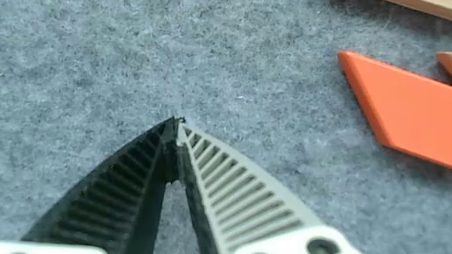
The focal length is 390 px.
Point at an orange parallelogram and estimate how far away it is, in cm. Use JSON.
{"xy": [417, 115], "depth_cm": 12.6}
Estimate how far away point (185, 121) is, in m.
0.133
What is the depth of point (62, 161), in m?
0.134
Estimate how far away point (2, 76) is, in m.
0.135
